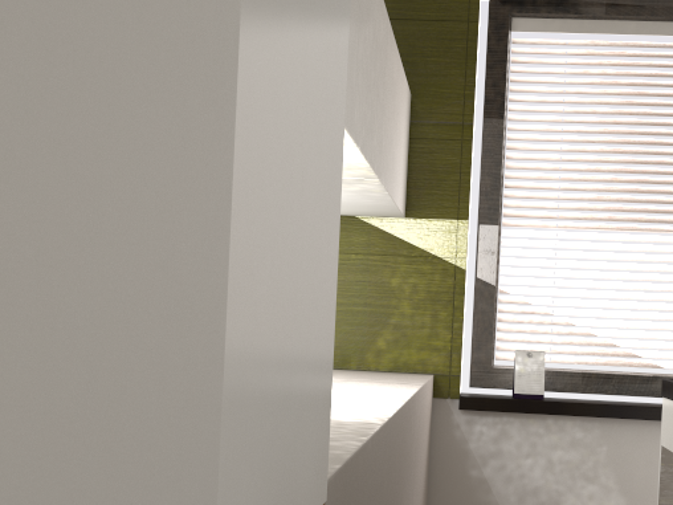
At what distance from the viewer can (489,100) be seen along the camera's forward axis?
4.32 meters

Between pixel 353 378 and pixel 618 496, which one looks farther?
pixel 618 496

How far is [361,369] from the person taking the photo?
13.6ft

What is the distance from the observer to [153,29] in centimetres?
51

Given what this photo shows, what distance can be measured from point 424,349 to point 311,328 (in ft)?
10.3

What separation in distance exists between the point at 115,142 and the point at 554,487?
3783mm

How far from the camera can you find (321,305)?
1.09 m

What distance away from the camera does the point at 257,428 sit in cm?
79

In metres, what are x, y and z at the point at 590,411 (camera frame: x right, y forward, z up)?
(0.87, 3.99, -0.55)

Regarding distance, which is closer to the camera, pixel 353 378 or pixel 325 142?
pixel 325 142

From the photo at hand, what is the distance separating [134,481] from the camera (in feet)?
1.64

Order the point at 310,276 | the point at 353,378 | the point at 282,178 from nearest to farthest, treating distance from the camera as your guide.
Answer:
1. the point at 282,178
2. the point at 310,276
3. the point at 353,378

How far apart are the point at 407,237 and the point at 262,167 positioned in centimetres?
340

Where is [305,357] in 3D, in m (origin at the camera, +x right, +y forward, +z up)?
(-0.03, 1.00, -0.09)

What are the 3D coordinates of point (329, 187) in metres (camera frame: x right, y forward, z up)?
(-0.01, 1.11, 0.06)

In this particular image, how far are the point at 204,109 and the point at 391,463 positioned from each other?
64.7 inches

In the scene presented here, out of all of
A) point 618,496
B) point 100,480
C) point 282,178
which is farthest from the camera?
point 618,496

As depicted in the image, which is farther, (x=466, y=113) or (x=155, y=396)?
(x=466, y=113)

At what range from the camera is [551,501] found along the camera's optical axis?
4042 mm

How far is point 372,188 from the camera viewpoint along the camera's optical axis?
3.33m

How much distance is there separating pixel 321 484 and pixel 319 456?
1.4 inches

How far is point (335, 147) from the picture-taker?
1147 millimetres

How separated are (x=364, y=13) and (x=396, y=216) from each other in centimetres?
160
